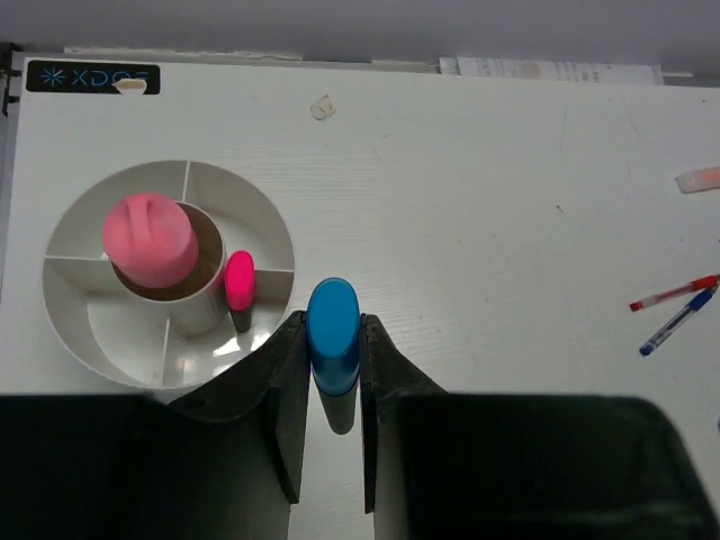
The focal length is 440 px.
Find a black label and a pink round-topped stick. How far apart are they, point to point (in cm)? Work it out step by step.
Black label: pixel (48, 75), depth ≈ 39.5 cm
Pink round-topped stick: pixel (241, 264), depth ≈ 23.8 cm
Gap across the image ≈ 27.6 cm
Depth gap = 39.5 − 23.8 = 15.7 cm
Distance = √(gap across the image² + depth gap²) = √(27.6² + 15.7²) = 31.8 cm
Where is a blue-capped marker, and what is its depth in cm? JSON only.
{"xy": [333, 308], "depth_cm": 13.2}
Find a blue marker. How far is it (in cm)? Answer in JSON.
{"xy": [695, 304], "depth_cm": 45.7}
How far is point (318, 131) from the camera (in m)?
0.435
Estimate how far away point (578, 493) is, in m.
0.030
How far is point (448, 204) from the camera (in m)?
0.438
